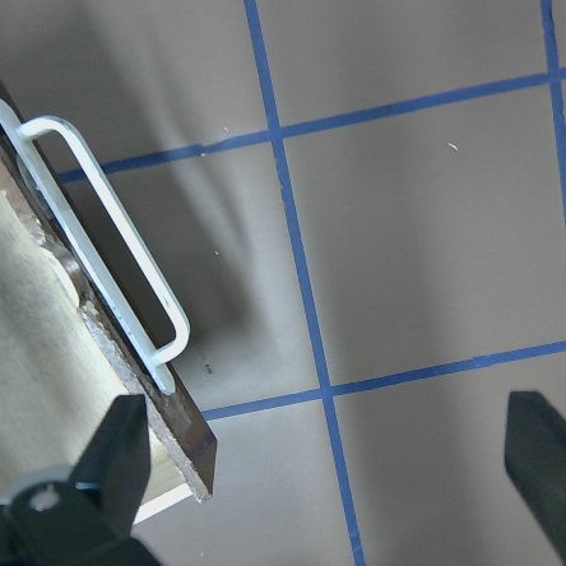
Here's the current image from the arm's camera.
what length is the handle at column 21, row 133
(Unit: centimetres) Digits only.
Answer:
16.2
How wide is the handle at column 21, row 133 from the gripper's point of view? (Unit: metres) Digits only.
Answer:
0.037
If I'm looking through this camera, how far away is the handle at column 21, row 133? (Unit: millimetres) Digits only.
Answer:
345
